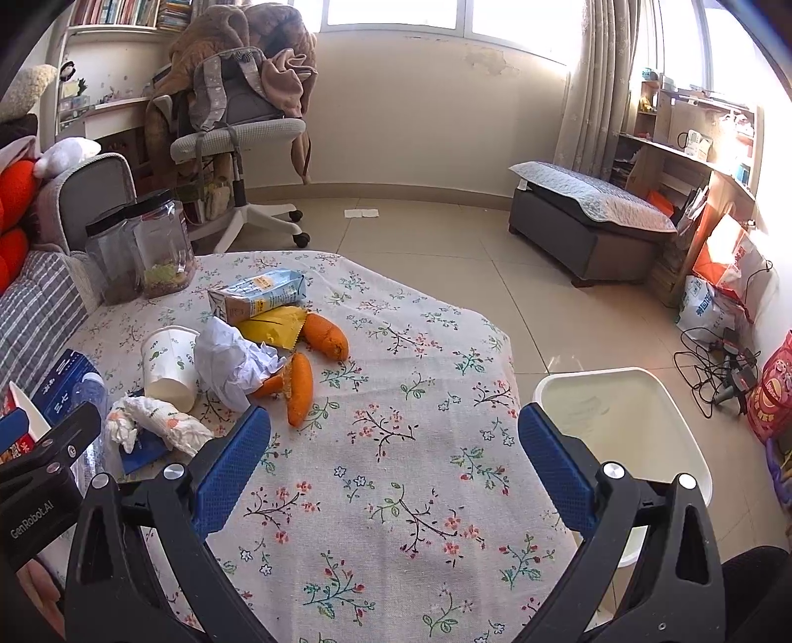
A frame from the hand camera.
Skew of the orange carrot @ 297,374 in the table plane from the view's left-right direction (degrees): 77°
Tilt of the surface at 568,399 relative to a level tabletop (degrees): 85°
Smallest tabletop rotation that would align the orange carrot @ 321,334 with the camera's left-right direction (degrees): 44°
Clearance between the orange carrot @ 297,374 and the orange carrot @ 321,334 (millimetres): 22 mm
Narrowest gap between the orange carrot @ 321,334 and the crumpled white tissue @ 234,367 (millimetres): 39 mm
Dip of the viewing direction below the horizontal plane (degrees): 39°
